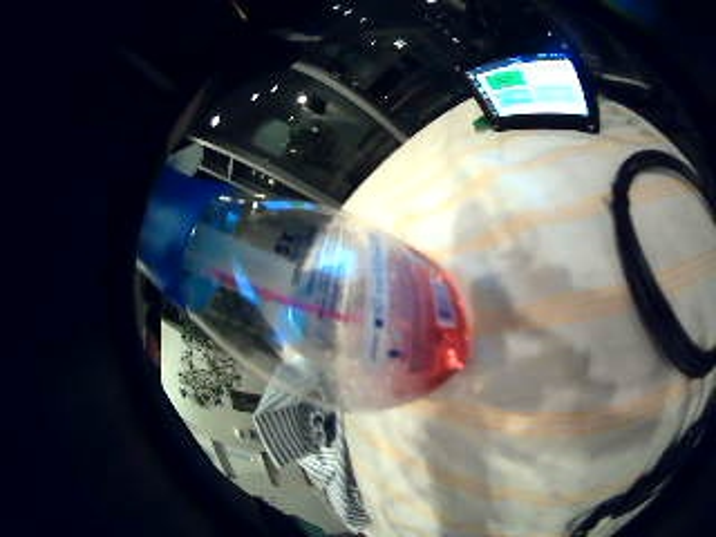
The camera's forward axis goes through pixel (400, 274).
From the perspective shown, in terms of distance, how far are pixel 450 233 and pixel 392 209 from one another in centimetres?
14.7

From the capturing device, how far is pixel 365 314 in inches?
2.46

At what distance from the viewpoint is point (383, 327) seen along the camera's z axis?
6.6 cm

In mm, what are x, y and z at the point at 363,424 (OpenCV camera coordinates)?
(-42, 169, 147)

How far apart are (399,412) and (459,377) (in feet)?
0.23

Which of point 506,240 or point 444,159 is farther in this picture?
point 444,159

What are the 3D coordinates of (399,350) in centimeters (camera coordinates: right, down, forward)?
(0.0, 3.2, 6.8)

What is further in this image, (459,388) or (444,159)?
(444,159)

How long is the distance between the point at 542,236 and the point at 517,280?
0.120ft

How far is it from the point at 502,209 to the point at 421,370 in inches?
5.33

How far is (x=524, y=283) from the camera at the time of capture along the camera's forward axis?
0.09 meters

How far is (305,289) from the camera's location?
52 millimetres

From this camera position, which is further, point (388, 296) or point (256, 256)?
point (388, 296)

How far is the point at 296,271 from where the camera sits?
0.05 metres

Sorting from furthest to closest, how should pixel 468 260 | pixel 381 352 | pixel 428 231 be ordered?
1. pixel 428 231
2. pixel 468 260
3. pixel 381 352

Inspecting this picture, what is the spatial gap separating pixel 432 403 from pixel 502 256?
0.12 meters

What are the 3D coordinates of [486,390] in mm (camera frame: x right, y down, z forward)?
(55, 74, 86)

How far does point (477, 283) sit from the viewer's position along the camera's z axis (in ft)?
0.40

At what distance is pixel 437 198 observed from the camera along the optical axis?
194 millimetres

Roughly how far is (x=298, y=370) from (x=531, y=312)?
0.398 feet

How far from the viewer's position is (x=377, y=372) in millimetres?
63

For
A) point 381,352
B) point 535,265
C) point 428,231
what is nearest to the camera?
point 381,352

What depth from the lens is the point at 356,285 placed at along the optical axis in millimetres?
64
